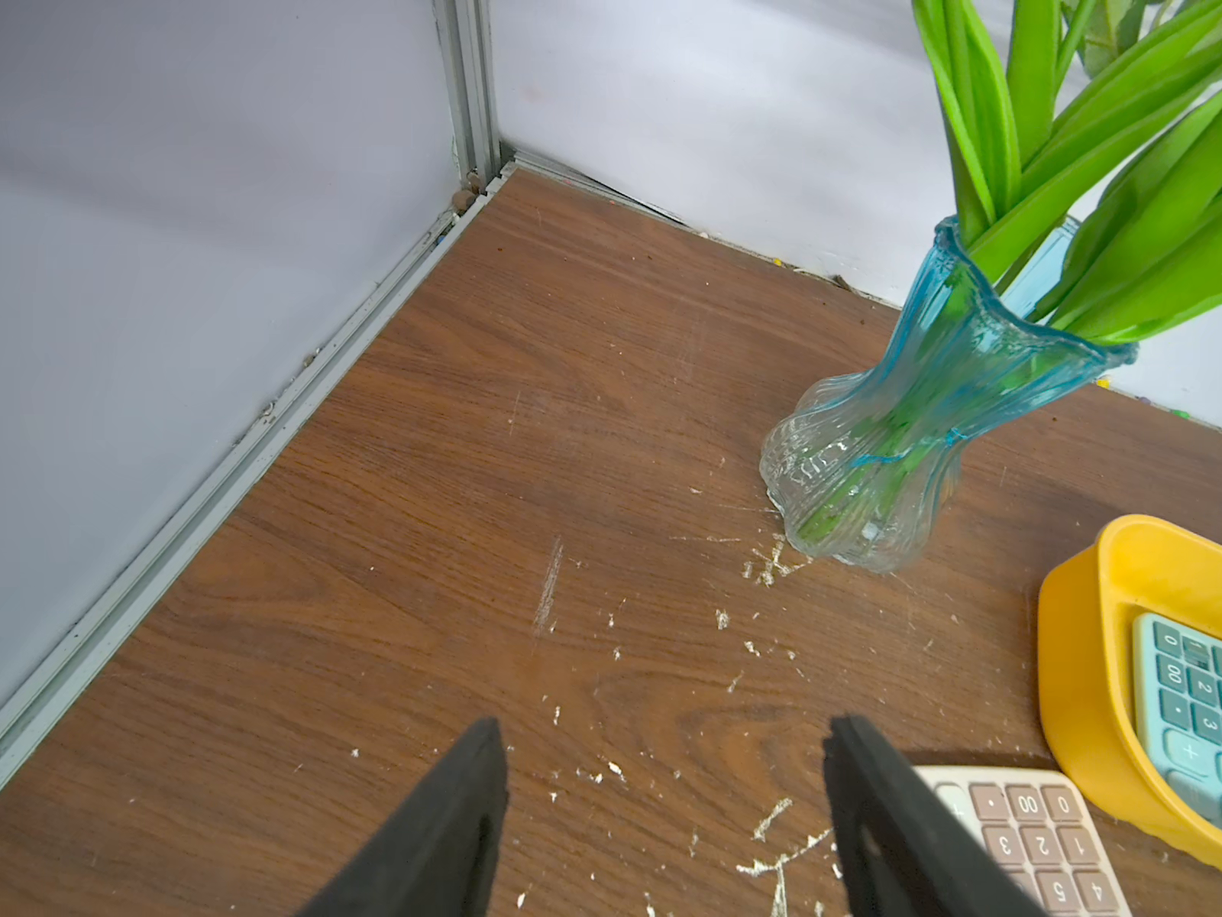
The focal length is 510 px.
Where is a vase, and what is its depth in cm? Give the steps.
Pixel: (861, 456)
Endpoints: (784, 520), (1061, 269)
Apparent size = sqrt((1061 - 784)^2 + (520 - 269)^2) = 374 px
Actual size ≈ 18.3 cm
Distance from the camera = focal length * actual size / apparent size = 510 * 18.3 / 374 = 25.0 cm
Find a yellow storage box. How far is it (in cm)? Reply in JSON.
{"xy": [1152, 568], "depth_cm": 33.4}
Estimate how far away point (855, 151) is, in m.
0.41
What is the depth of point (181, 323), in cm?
28.7
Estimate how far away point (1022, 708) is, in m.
0.31
